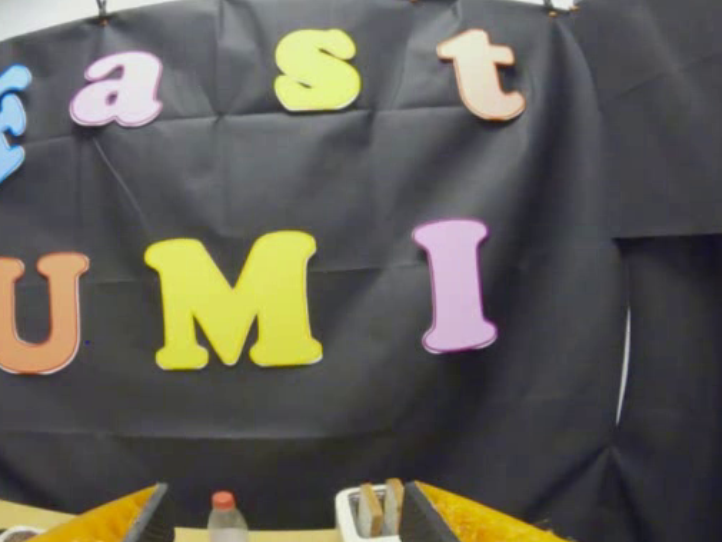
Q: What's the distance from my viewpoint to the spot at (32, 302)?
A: 82.5 cm
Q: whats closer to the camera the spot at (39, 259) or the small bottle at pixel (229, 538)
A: the small bottle at pixel (229, 538)
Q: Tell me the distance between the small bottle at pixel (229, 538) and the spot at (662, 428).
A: 79.4 cm
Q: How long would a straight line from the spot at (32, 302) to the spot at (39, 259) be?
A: 11.3 cm
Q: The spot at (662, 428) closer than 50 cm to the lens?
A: no
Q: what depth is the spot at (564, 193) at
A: 92.1 cm
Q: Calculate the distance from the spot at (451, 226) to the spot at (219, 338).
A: 52.4 cm
